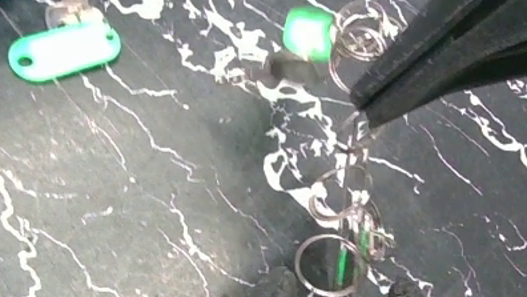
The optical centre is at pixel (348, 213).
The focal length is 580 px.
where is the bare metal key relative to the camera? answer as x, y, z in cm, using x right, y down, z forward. (-13.3, -9.4, 27.0)
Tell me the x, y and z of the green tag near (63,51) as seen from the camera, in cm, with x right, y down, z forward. (-13.0, -7.4, 26.0)
